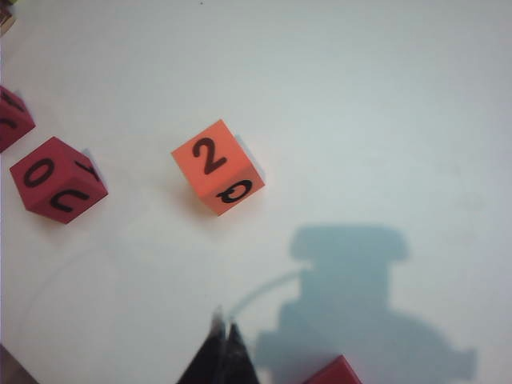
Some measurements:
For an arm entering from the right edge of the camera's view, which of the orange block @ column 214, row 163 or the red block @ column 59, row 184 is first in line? the orange block
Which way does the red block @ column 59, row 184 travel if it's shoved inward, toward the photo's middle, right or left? right
